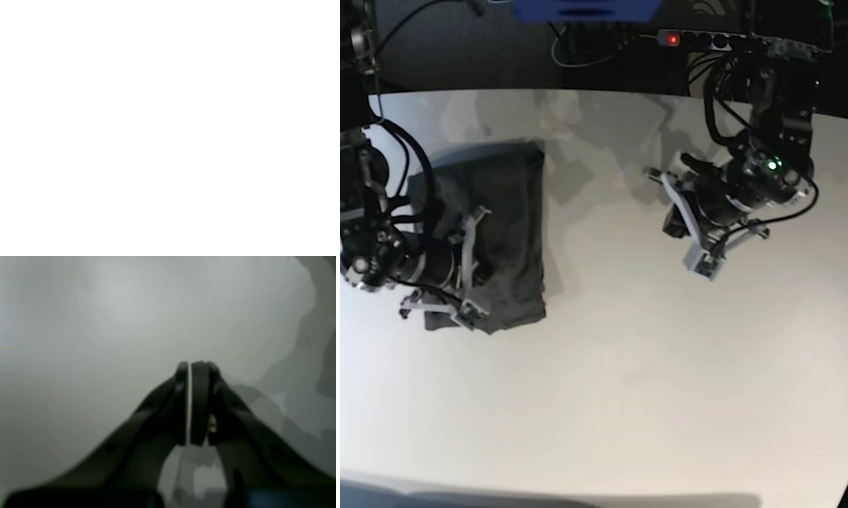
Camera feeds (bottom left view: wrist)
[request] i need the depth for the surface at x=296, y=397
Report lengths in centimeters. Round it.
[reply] 15 cm or so.
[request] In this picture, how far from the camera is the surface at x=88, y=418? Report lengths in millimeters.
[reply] Roughly 156 mm.
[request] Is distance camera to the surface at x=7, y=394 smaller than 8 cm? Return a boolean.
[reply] false
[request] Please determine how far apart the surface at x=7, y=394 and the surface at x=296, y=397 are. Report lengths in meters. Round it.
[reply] approx 0.22 m
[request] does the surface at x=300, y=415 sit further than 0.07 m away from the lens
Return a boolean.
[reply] true
